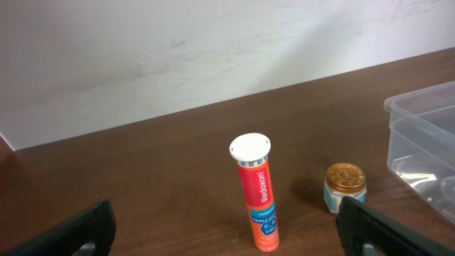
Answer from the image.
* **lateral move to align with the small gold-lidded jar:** 122 mm right.
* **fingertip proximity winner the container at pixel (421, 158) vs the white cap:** The white cap.
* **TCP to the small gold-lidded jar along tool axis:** 120 mm.
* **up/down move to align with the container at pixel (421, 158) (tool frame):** 70 mm down.
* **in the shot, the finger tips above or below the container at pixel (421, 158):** Below.
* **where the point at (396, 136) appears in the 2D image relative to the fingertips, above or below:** Above.
